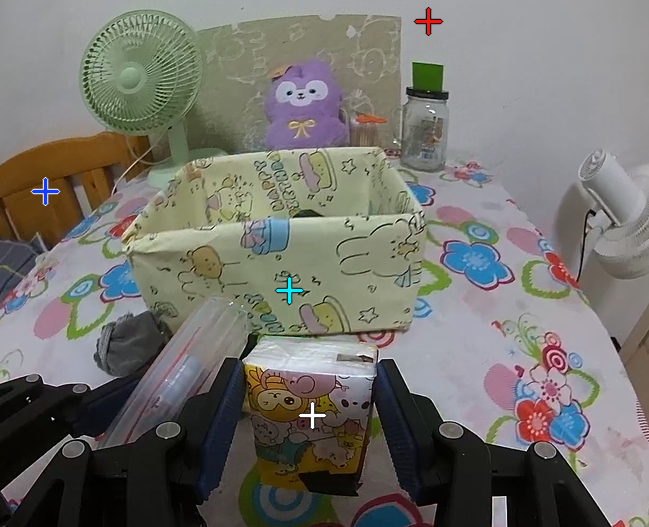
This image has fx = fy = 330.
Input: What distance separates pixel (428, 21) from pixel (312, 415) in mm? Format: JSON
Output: {"answer_mm": 683}
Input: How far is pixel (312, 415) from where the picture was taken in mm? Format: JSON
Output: {"answer_mm": 115}
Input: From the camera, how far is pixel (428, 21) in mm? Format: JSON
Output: {"answer_mm": 490}
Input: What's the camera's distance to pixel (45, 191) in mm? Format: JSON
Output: {"answer_mm": 694}
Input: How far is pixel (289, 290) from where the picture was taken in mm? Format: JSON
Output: {"answer_mm": 210}
